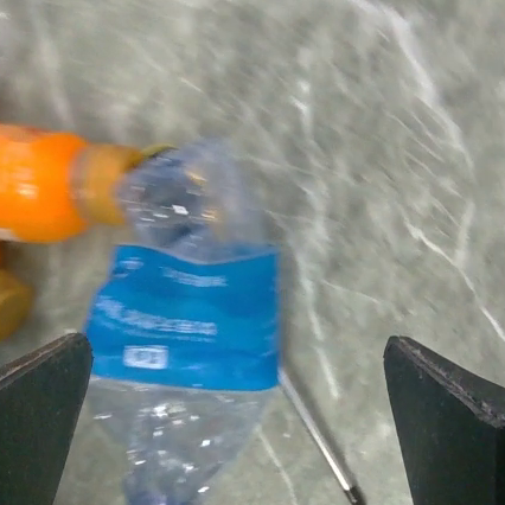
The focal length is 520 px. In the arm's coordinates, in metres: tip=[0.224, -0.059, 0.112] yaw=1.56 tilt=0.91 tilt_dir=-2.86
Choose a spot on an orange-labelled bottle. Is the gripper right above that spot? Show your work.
Orange-labelled bottle: pixel (12, 183)
Where the gripper would land: (325, 318)
Gap right in the image ≈ -0.133 m
Gap up in the image ≈ 0.064 m
Image right, in the arm's axes = (cos(yaw), sin(yaw)) = (cos(1.56), sin(1.56)) = (0.011, 1.000)
Image up, in the arm's axes = (-sin(yaw), cos(yaw)) = (-1.000, 0.011)
Move = gap right · image right + gap up · image up = -0.133 · (0.011, 1.000) + 0.064 · (-1.000, 0.011) = (-0.065, -0.132) m
Goal = tip + move = (0.224, -0.059) + (-0.065, -0.132) = (0.159, -0.191) m
Distance to move = √((-0.065)² + (-0.132)²) = 0.147 m
Lined up (within 0.02 m)? 0.147 ≥ 0.02, so no
